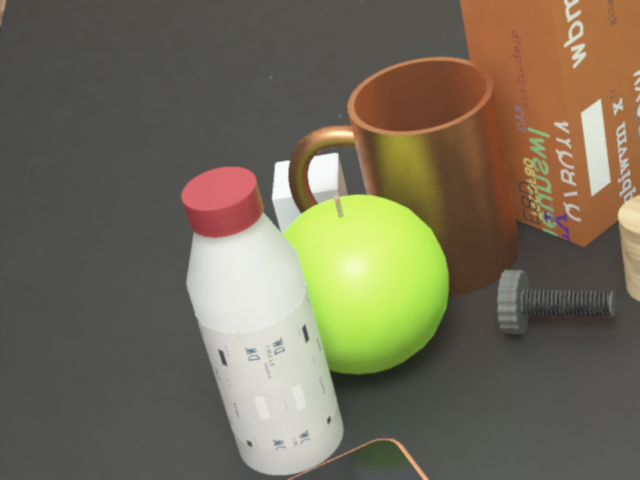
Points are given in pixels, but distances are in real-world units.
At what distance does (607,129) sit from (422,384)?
5.97 inches

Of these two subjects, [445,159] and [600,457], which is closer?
[600,457]

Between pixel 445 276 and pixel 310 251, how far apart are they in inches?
2.47

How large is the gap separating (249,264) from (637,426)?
0.18 meters

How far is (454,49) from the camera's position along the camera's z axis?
940 mm

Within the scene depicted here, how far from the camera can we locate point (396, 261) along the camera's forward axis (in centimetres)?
66.9

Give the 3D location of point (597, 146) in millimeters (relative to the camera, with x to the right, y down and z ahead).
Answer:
(130, -44, 736)

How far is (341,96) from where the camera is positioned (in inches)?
36.30

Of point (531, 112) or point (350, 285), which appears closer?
point (350, 285)

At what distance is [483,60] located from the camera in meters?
0.74

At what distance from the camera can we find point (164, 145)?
0.92 metres

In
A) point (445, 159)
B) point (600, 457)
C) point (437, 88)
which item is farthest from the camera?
point (437, 88)

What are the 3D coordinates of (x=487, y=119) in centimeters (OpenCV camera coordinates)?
(7.6, -5.4, 70.7)

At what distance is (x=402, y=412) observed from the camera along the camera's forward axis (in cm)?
68.6

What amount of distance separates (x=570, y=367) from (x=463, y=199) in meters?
0.09

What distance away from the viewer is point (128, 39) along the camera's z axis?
1042mm

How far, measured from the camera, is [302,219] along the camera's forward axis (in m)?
0.69
